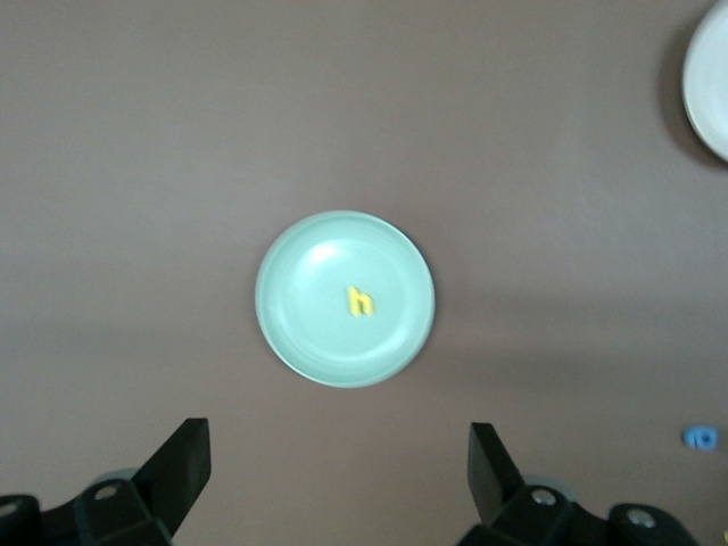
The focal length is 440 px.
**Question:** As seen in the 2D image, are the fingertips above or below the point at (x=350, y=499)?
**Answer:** In the 2D image, the fingertips are above the point at (x=350, y=499).

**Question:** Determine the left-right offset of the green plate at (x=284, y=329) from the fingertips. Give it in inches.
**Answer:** 3.5 inches left to line up with the green plate at (x=284, y=329).

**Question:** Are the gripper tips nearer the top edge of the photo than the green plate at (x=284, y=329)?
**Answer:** No.

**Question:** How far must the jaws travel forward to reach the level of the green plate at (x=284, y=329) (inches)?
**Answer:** The green plate at (x=284, y=329): 14.0 inches.

